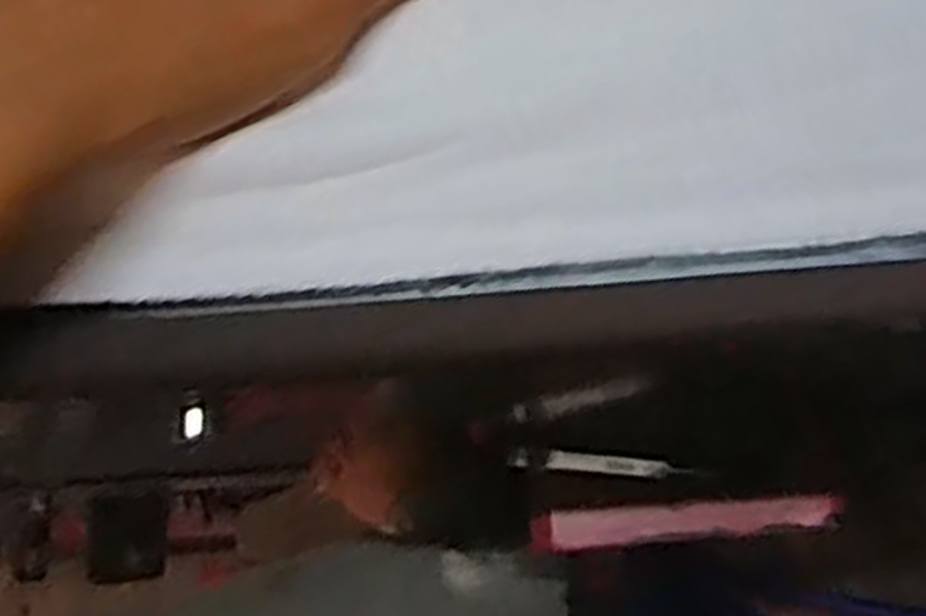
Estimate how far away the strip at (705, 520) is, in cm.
51.7
